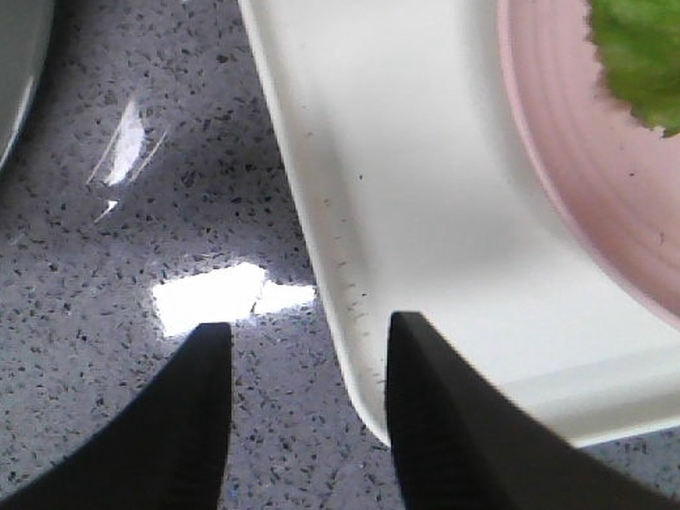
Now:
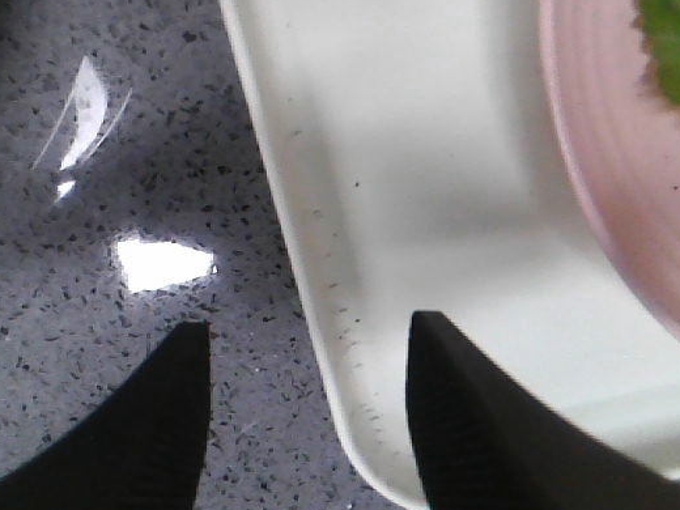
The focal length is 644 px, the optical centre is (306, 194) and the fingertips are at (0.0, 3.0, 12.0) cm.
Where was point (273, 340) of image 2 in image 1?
[293, 314]
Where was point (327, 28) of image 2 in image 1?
[334, 47]
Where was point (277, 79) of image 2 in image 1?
[293, 90]
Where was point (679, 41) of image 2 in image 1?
[624, 50]
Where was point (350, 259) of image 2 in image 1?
[357, 241]
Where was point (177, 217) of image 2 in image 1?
[211, 208]
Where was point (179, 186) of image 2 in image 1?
[213, 181]
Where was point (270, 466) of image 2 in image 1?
[290, 427]
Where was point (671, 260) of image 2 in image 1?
[632, 238]
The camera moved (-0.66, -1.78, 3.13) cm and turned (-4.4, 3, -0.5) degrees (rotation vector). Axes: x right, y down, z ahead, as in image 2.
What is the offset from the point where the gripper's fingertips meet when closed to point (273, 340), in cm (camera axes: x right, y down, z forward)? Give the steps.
In image 1: (293, 314)
Lens distortion: small
With the camera's turn undone = (293, 314) rotated by (4.4, -3, 0.5) degrees = (259, 263)
Shift in y = 263 - 340 = -77 px
Pixels from centre = 263 - 194 = 69 px
Depth = (focal length · move down - pixels from centre · move ahead) / shift = (644 · (-1.78) - 69 · 3.13) / (-77) = (-1146.32 - 215.97) / (-77) = -1362.29 / (-77) = 17.7 cm
Right of the camera = (x - centre x) · depth / focal length = (273 - 306) · 17.7 / 644 = -0.9 cm
Down from the camera = (y - centre y) · depth / focal length = (340 - 194) · 17.7 / 644 = 4.0 cm
Offset = (right, down, depth) - fingertips = (-0.9, 4.0, 17.7) - (0.0, 3.0, 12.0) = (-0.9, 1.0, 5.7) cm
Between the fingers? no
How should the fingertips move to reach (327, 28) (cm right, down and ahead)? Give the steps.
In image 1: (334, 47)
Lens distortion: small
With the camera's turn undone = (334, 47) rotated by (4.4, -3, 0.5) degrees = (302, -6)
Shift in y = -6 - 28 = -34 px
Pixels from centre = -6 - 194 = -200 px
Depth = (focal length · move down - pixels from centre · move ahead) / shift = (644 · (-1.78) - (-200) · 3.13) / (-34) = (-1146.32 - (-626)) / (-34) = -520.32 / (-34) = 15.3 cm
Right of the camera = (x - centre x) · depth / focal length = (327 - 306) · 15.3 / 644 = 0.5 cm
Down from the camera = (y - centre y) · depth / focal length = (28 - 194) · 15.3 / 644 = -3.9 cm
Offset = (right, down, depth) - fingertips = (0.5, -3.9, 15.3) - (0.0, 3.0, 12.0) = (0.5, -6.9, 3.3) cm
Between the fingers? no
